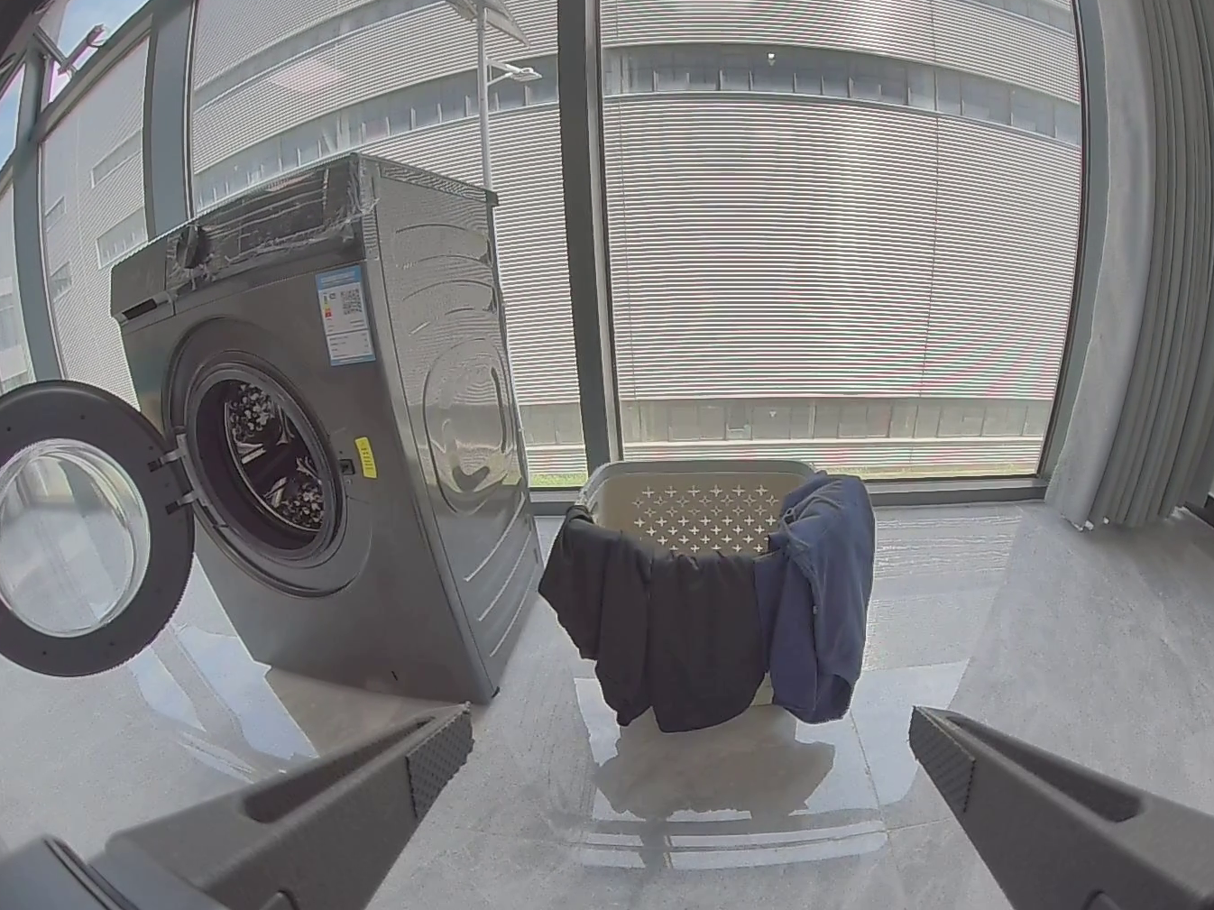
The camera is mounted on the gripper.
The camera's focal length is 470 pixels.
Suppose the picture is rotated 270 degrees clockwise. Is the blue cloth near (813, 575) then in the top or bottom half?
Options: top | bottom

top

If the blue cloth near (813, 575) were slid straight up to the top edge of the photo, would it still be in the right half?
Options: no | yes

yes

